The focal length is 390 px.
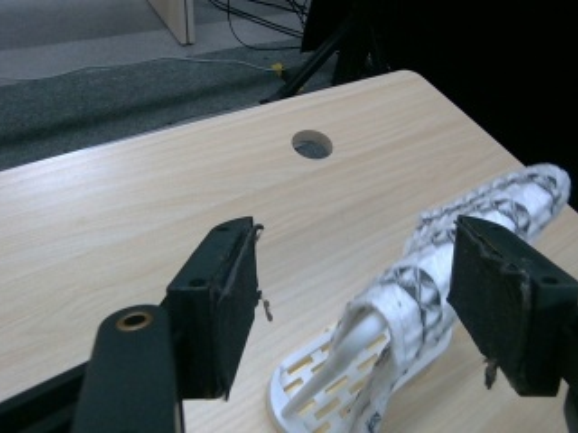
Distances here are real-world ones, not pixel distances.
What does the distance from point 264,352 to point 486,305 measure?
25.6 centimetres

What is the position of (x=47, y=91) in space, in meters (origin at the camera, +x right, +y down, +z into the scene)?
(-0.796, -0.417, 1.373)

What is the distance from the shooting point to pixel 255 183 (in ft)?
1.364

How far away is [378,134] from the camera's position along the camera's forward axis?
49.3 centimetres

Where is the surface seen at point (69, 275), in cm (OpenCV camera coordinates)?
(-17.5, 4.7, 33.1)

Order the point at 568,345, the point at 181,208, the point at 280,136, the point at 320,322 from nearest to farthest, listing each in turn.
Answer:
the point at 568,345 < the point at 320,322 < the point at 181,208 < the point at 280,136

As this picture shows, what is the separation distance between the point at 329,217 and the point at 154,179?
178mm

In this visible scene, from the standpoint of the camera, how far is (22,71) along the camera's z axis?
1.412 m

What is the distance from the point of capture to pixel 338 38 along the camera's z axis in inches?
53.94

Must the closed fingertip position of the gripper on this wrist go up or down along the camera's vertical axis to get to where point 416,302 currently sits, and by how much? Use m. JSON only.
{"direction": "down", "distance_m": 0.023}

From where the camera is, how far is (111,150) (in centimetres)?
41.6

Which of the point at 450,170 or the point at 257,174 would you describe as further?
the point at 450,170

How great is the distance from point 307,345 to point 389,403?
7.9 cm

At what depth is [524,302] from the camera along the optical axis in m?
0.065

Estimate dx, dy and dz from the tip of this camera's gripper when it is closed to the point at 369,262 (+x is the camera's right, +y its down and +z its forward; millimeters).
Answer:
(58, 37, 264)

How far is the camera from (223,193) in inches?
15.79

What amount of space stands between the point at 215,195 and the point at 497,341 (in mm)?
346

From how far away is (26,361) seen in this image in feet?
0.948

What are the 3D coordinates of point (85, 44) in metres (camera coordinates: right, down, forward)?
(-0.765, -0.654, 1.554)

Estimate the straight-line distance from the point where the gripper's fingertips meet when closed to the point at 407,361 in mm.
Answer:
60

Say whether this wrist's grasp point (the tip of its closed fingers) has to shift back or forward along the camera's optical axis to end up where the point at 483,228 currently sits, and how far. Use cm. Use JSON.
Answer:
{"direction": "back", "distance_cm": 2.4}

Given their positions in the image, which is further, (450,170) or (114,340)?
(450,170)

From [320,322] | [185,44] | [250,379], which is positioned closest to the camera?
[250,379]

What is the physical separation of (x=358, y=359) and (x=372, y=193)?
0.624 ft

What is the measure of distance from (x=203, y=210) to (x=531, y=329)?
1.132 ft

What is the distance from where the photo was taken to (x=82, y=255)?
34.2 centimetres

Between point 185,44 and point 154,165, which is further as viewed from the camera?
point 185,44
